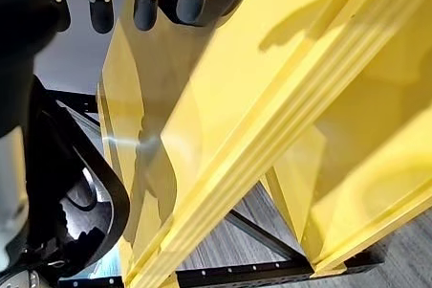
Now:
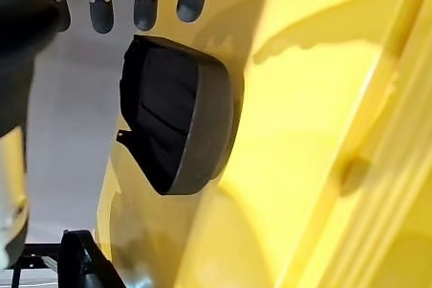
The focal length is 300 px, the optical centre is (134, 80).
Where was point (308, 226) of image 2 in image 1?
[307, 46]
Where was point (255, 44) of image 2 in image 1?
out of view
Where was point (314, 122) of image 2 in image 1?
out of view
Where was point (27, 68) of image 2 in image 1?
on the gripper
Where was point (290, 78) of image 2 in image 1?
out of view
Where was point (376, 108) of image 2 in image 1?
out of view
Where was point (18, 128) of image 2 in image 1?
on the gripper
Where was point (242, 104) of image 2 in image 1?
out of view
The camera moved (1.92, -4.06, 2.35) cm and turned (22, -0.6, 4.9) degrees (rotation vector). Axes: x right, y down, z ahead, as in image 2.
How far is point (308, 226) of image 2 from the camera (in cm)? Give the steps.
Same point in image 1: (307, 46)
Lens distortion: small
Without the rotation = (307, 46) rotated by (-22, 0.6, -4.9) degrees = (316, 148)
Disparity in y = 148 - 226 = -78 px
Pixels from centre = 148 - 80 = 68 px
Depth = (focal length * move down - pixels from centre * move ahead) / disparity = (300 * (-4.06) - 68 * 2.35) / (-78) = (-1218 - 159.8) / (-78) = -1377.8 / (-78) = 17.7 cm
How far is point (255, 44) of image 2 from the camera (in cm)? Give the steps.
Same point in image 1: out of view, so can't triangulate
Estimated depth ~ 25.2 cm
